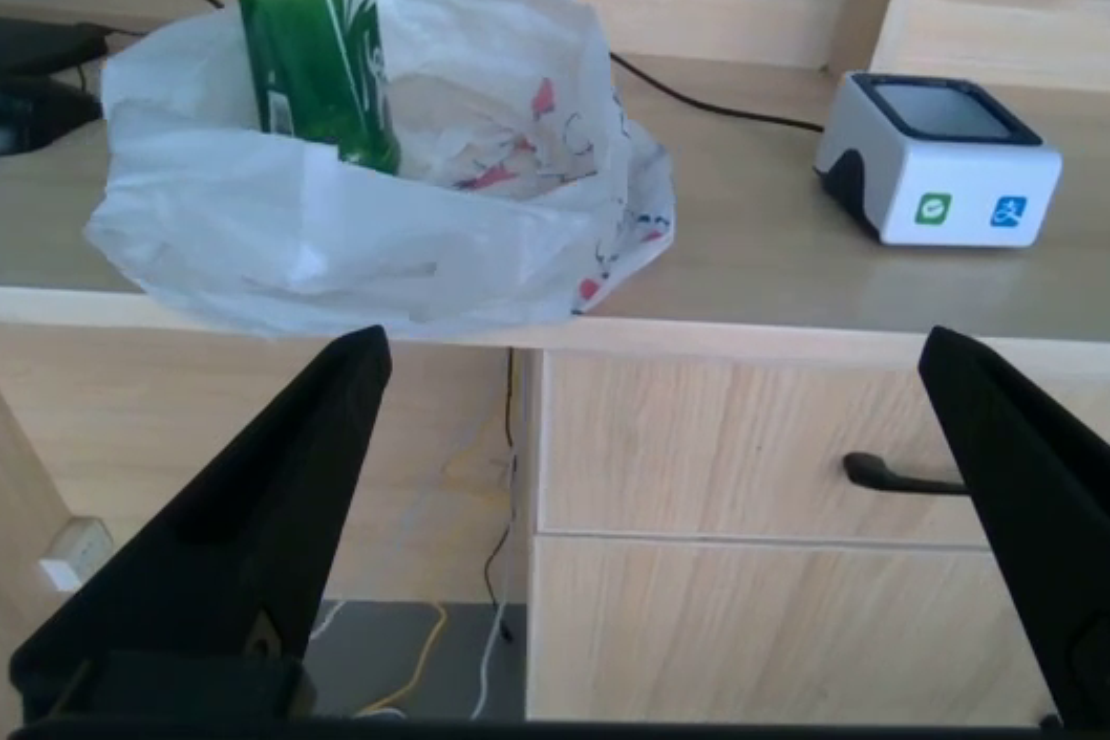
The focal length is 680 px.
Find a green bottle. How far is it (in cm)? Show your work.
Location: (313, 38)
Endpoints: (257, 88), (383, 69)
Apparent span = √((383 - 257)² + (88 - 69)²) = 127 px
True span ≈ 5.9 cm
Depth = focal length · true span / apparent span = 680 · 5.9 / 127 = 31.6 cm
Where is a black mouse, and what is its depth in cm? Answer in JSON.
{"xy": [11, 114], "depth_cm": 38.9}
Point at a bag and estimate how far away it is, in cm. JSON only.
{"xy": [278, 240], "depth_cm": 18.0}
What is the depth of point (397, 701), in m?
1.05
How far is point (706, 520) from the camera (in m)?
0.39
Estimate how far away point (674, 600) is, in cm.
43.2
